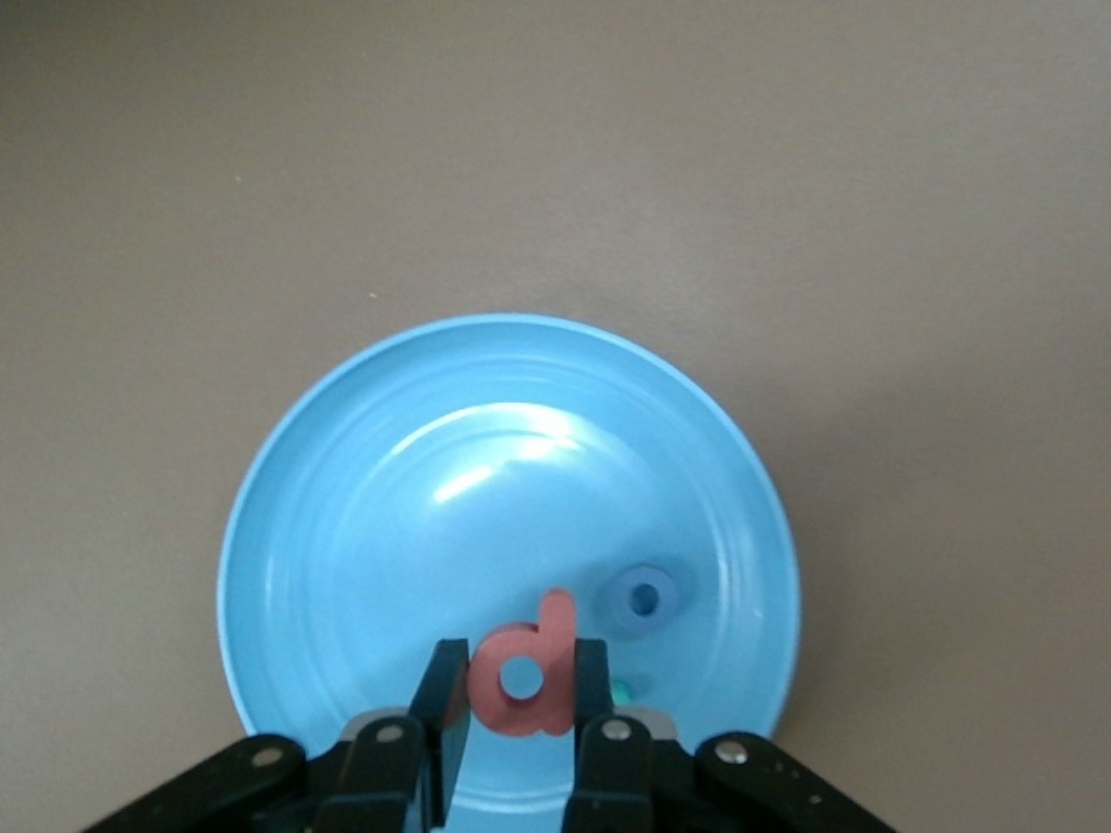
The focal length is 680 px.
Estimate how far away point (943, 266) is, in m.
0.248
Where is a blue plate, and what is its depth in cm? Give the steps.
Pixel: (488, 460)
Opposite edges: (227, 537), (787, 527)
Apparent size = √((787 - 227)² + (537 - 527)²) = 560 px
Real size ≈ 19.0 cm
Depth = focal length × real size / apparent size = 680 × 19.0 / 560 = 23.1 cm
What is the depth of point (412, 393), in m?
0.241
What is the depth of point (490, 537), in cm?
24.7
